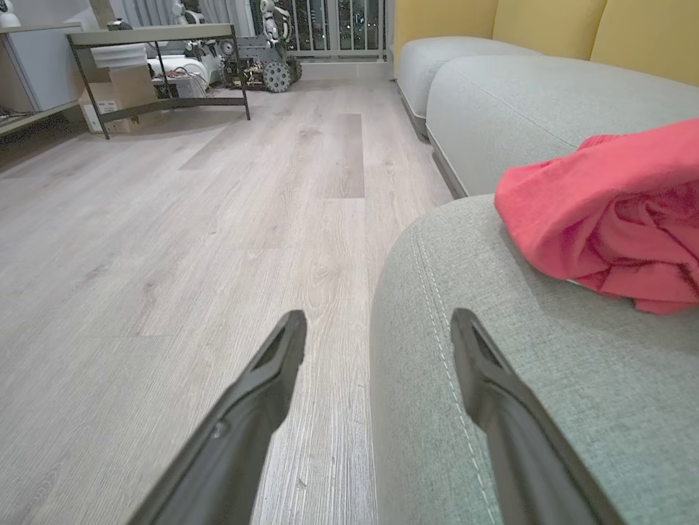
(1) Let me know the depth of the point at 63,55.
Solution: Somewhere near 1877 mm.
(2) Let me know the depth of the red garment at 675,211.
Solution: Somewhere near 164 mm.
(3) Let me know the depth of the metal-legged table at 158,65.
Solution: Somewhere near 2339 mm.
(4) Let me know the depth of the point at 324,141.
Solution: Somewhere near 1793 mm.
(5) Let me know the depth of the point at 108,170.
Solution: Somewhere near 1570 mm.
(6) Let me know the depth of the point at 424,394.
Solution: Somewhere near 210 mm.
